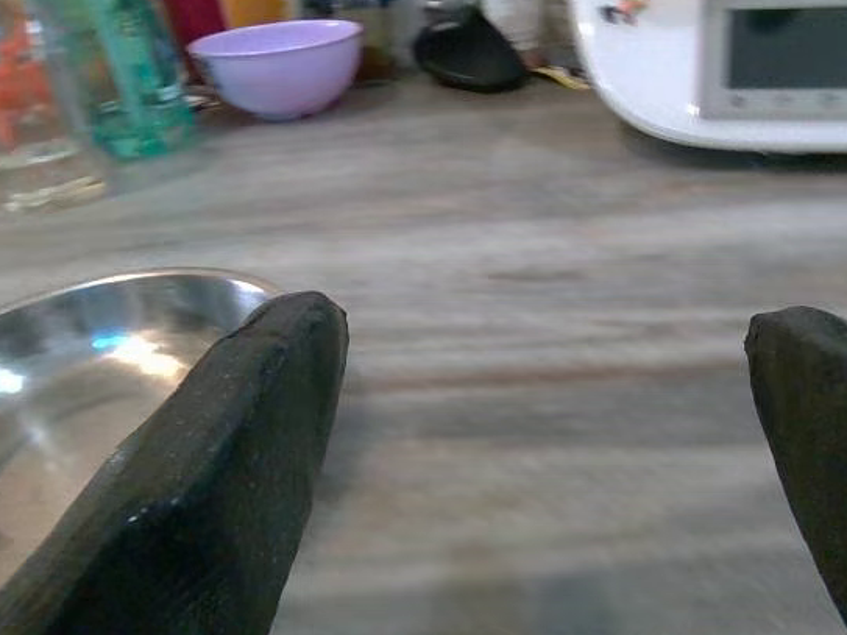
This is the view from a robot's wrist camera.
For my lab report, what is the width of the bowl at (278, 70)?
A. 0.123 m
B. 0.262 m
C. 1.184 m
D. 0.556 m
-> A. 0.123 m
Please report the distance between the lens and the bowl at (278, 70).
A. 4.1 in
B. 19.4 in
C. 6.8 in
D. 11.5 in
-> B. 19.4 in
